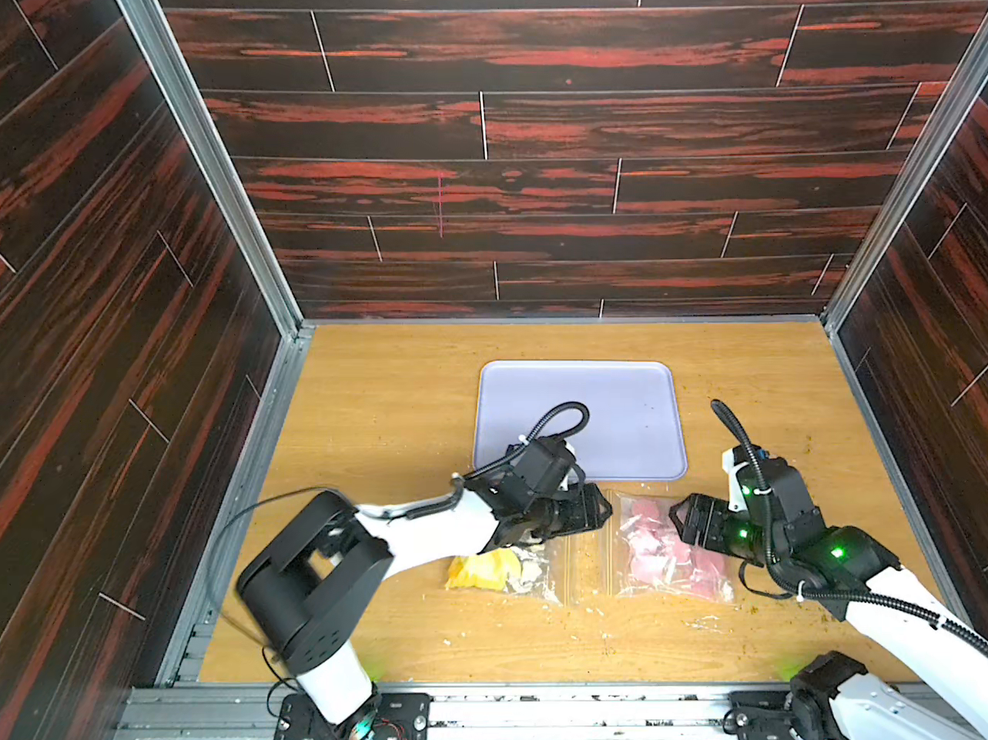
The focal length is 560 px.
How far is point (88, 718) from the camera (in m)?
0.701
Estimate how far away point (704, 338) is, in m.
1.198
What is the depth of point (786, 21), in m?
0.788
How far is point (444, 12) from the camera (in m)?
0.779
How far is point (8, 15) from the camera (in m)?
0.598
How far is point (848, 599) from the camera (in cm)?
53.3
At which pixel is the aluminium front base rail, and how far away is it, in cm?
(490, 735), 75.6 cm
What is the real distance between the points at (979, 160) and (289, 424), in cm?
122.1
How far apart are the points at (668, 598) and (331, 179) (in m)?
0.884
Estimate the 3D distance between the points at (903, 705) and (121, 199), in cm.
111.5
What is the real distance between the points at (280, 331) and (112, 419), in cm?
51.8
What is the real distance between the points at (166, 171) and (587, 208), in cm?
67.0
